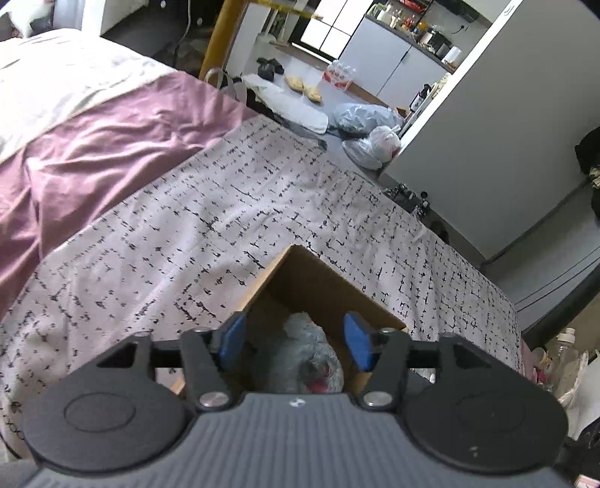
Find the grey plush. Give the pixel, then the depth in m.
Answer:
[304, 357], 0.223 m

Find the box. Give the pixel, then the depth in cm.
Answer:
[300,285], 28.6 cm

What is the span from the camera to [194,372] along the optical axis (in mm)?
71

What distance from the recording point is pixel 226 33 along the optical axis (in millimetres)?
652

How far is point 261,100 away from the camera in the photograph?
55.49 inches

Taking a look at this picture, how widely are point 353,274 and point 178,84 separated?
0.53 meters

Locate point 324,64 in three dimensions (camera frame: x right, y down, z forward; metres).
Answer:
(0.287, -1.904, 2.377)

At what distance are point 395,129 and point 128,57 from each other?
49.05 inches

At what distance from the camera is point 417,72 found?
180.9cm

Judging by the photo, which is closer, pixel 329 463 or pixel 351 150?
pixel 329 463

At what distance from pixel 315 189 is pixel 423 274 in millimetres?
250

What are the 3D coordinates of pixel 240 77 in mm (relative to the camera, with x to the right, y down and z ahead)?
(-356, -1102, 1500)

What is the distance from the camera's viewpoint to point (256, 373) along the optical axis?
0.743ft

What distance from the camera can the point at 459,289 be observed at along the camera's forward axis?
1.632 ft

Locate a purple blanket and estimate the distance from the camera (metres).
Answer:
(94, 150), 0.331 metres

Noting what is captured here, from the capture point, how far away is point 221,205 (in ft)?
1.24

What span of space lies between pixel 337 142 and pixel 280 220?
4.082 ft

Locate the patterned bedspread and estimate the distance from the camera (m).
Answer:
(188, 225), 0.331 m

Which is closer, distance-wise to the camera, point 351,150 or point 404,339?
point 404,339

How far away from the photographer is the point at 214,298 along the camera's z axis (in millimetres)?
292

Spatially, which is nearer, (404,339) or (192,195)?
(404,339)
